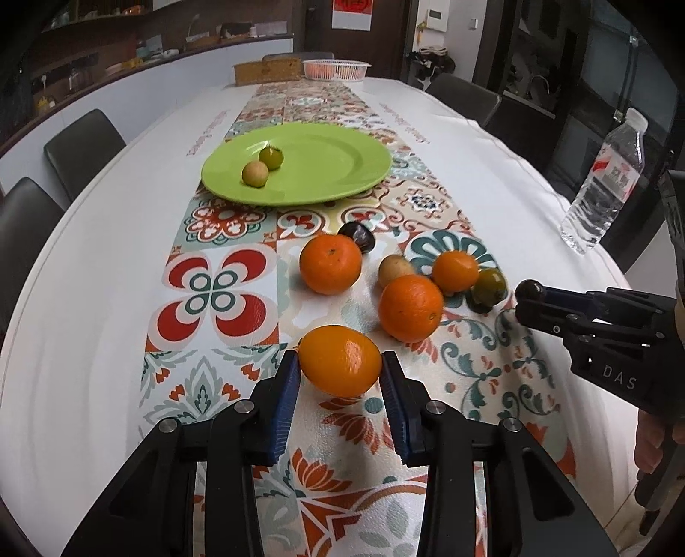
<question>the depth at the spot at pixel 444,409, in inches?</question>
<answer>3 inches.</answer>
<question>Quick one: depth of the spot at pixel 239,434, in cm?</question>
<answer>6 centimetres.</answer>
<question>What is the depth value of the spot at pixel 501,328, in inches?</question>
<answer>7 inches.</answer>
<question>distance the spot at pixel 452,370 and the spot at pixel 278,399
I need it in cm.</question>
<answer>12 centimetres.</answer>
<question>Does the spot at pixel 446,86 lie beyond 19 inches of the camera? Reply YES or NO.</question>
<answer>YES.</answer>
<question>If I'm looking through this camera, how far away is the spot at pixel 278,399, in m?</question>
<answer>0.08 metres.</answer>
